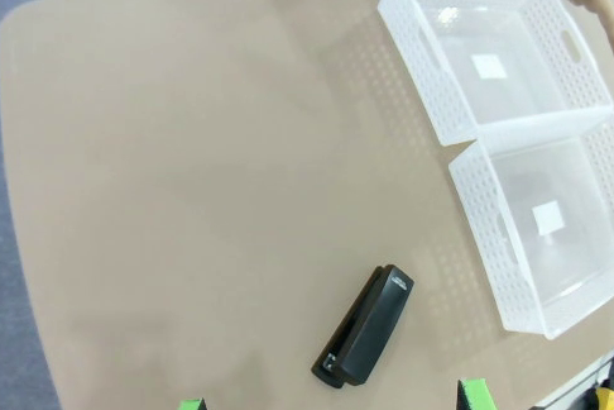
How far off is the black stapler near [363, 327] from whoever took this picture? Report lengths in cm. 37.7cm.
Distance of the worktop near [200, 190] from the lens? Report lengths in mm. 404mm.
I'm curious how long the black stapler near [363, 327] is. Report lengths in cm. I'd say 12.0cm.
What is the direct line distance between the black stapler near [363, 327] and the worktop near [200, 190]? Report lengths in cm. It comes to 18.7cm.
